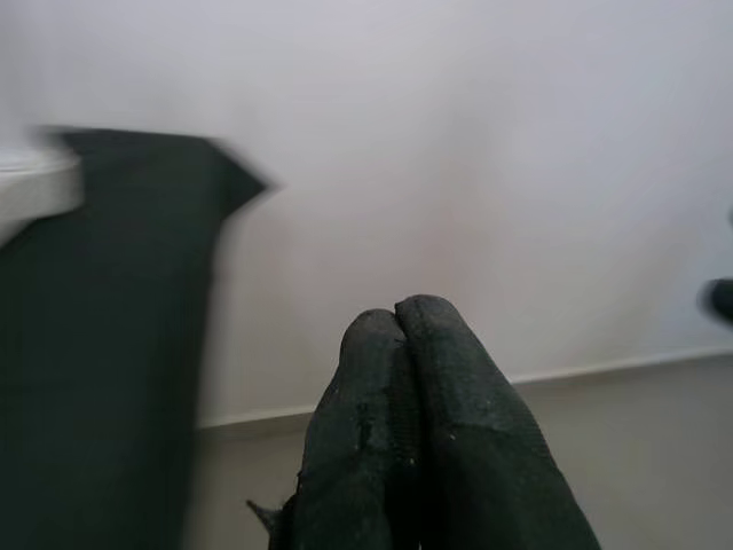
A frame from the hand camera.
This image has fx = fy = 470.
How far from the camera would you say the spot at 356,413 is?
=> Approximately 0.065 meters.
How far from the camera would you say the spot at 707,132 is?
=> Approximately 0.828 meters.
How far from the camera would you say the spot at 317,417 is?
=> Approximately 0.070 meters.
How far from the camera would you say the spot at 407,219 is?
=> Approximately 0.785 meters.
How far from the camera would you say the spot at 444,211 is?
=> Approximately 0.793 meters.
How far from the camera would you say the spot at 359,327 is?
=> Approximately 0.087 meters.
